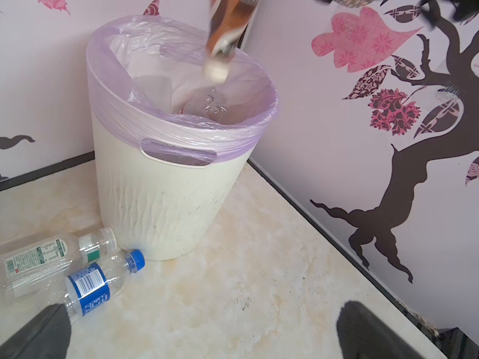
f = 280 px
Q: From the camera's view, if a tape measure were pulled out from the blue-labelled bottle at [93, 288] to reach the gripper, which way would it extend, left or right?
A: Right
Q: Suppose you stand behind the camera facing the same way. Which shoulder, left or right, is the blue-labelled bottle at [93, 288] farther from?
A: Right
